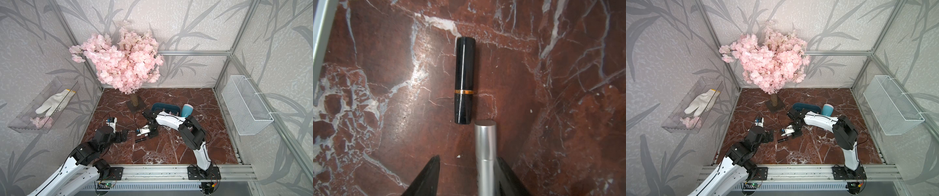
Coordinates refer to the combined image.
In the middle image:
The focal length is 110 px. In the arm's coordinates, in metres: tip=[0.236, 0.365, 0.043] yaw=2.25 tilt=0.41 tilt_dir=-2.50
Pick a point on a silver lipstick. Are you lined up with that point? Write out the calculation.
Silver lipstick: pixel (485, 152)
Where the gripper would land: (465, 143)
Offset right in the picture ≈ 0.019 m
Offset up in the picture ≈ 0.000 m
Picture right, in the arm's axes = (cos(yaw), sin(yaw)) = (cos(2.25), sin(2.25)) = (-0.628, 0.778)
Picture up, in the arm's axes = (-sin(yaw), cos(yaw)) = (-0.778, -0.628)
Move = offset right * picture right + offset up * picture up = 0.019 * (-0.628, 0.778) + 0.000 * (-0.778, -0.628) = (-0.012, 0.015) m
Target = tip + move = (0.236, 0.365) + (-0.012, 0.015) = (0.224, 0.380) m
Length of the move = sqrt((-0.012)^2 + 0.015^2) = 0.019 m
Lined up (within 0.02 m)? 0.019 < 0.02, so yes
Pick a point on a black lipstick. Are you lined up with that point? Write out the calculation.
Black lipstick: pixel (464, 79)
Where the gripper would land: (465, 143)
Offset right in the picture ≈ -0.003 m
Offset up in the picture ≈ 0.067 m
Picture right, in the arm's axes = (cos(yaw), sin(yaw)) = (cos(2.25), sin(2.25)) = (-0.628, 0.778)
Picture up, in the arm's axes = (-sin(yaw), cos(yaw)) = (-0.778, -0.628)
Move = offset right * picture right + offset up * picture up = -0.003 * (-0.628, 0.778) + 0.067 * (-0.778, -0.628) = (-0.050, -0.044) m
Target = tip + move = (0.236, 0.365) + (-0.050, -0.044) = (0.186, 0.321) m
Length of the move = sqrt((-0.050)^2 + (-0.044)^2) = 0.067 m
Lined up (within 0.02 m)? 0.067 >= 0.02, so no
